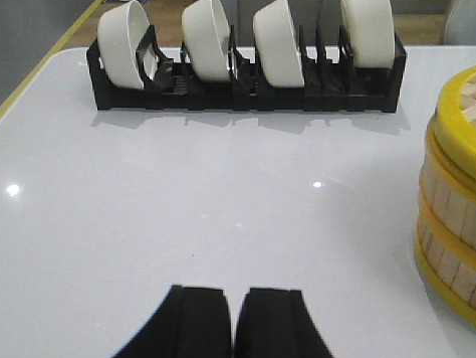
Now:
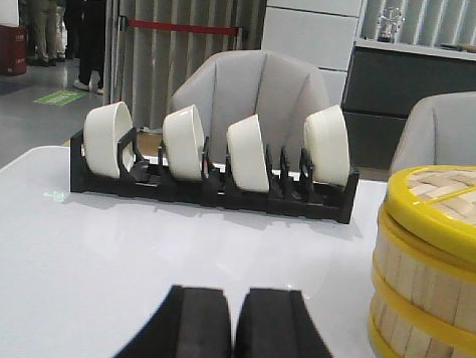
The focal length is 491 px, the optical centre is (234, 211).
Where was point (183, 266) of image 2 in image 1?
[220, 192]
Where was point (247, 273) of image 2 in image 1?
[283, 189]
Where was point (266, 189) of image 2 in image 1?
[301, 84]
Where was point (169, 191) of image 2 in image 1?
[197, 98]
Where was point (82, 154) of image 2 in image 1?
[101, 66]
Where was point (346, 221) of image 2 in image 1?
[393, 110]
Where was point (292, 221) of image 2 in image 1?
[332, 117]
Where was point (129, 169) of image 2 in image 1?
[152, 76]
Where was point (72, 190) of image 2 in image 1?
[99, 108]
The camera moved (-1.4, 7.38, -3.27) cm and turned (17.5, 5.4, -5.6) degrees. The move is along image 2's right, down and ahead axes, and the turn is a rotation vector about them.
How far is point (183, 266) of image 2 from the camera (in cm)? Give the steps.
In image 1: (220, 192)
Lens distortion: small
Corrected for the turn = (220, 192) rotated by (-17.5, -5.4, 5.6) degrees = (166, 342)
Shift in y = 342 - 266 = 76 px
Pixels from centre = 342 - 211 = 131 px
Depth = (focal length * move down - pixels from centre * move ahead) / shift = (491 * 7.38 - 131 * (-3.27)) / 76 = (3623.58 - (-428.37)) / 76 = 4051.95 / 76 = 53.3 cm
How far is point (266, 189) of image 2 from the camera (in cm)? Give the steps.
In image 1: (301, 84)
Lens distortion: small
Corrected for the turn = (301, 84) rotated by (-17.5, -5.4, 5.6) degrees = (257, 242)
Shift in y = 242 - 189 = 53 px
Pixels from centre = 242 - 211 = 31 px
Depth = (focal length * move down - pixels from centre * move ahead) / shift = (491 * 7.38 - 31 * (-3.27)) / 53 = (3623.58 - (-101.37)) / 53 = 3724.95 / 53 = 70.3 cm
